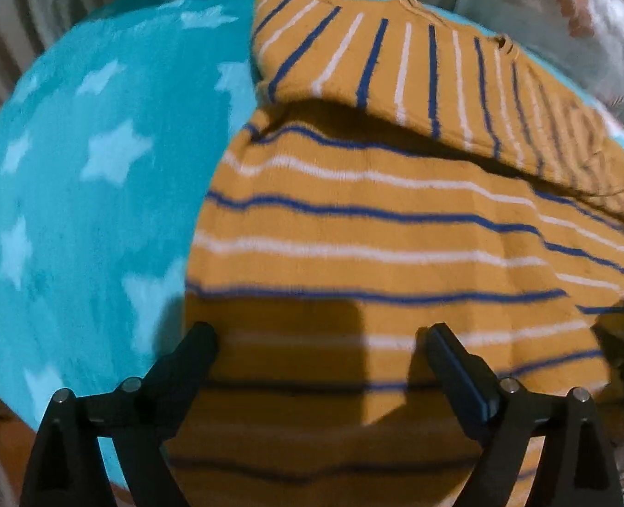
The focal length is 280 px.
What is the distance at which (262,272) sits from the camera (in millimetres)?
124

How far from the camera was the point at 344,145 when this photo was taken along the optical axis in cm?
14.5

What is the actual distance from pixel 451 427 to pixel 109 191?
23.7cm

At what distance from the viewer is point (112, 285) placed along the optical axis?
0.444 feet

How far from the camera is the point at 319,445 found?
0.335ft

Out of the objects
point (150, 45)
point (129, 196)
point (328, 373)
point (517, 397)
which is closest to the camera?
point (517, 397)

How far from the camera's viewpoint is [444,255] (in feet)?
0.418

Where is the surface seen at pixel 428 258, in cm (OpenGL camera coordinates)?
(5.5, -0.2, -12.8)

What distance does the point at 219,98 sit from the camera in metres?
0.175

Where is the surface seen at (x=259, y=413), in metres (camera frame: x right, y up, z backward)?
(-0.023, -0.069, -0.108)

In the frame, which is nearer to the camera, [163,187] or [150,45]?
[163,187]

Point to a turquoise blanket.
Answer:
(71, 177)

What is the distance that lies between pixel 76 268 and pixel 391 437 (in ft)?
0.662

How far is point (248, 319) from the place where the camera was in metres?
0.120

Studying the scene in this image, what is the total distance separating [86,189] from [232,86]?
0.132m

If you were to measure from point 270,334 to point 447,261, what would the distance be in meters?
0.089

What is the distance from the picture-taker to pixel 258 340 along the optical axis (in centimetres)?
11.7

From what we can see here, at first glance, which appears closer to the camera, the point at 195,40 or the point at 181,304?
the point at 181,304
